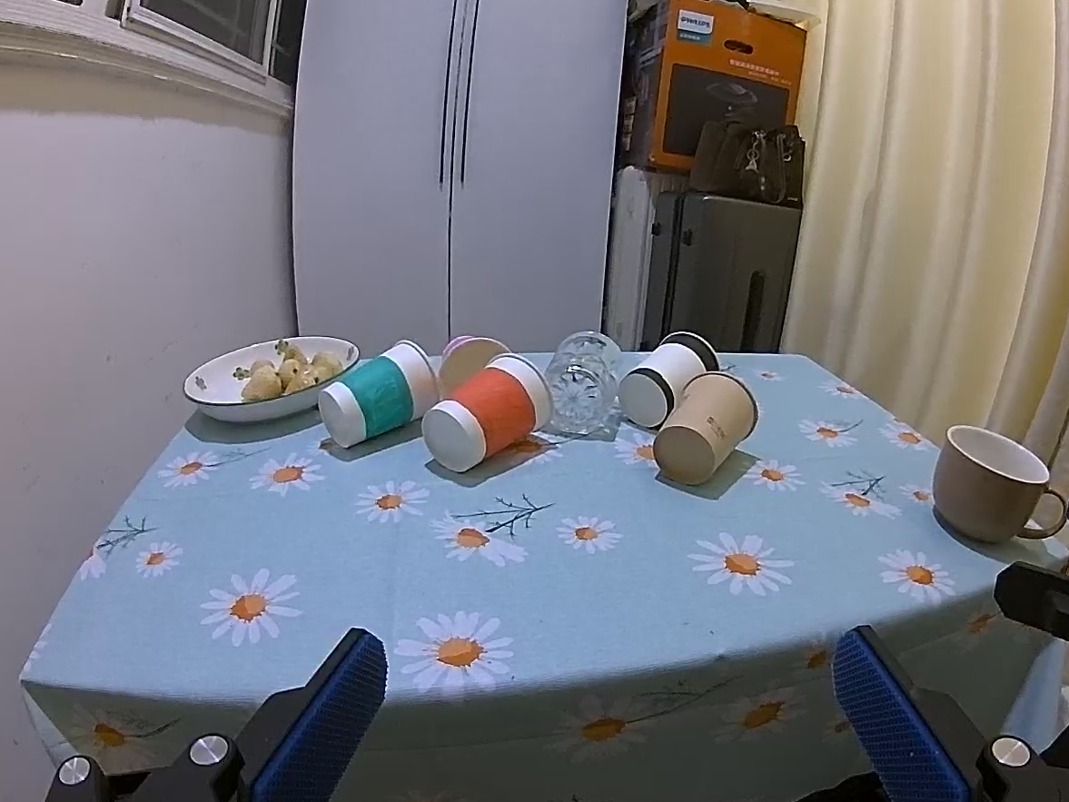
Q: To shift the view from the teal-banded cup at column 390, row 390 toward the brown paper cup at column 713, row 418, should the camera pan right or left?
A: Right.
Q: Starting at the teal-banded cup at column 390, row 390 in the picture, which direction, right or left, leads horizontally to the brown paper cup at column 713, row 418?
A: Right.
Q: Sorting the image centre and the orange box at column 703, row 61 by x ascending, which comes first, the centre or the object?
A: The centre.
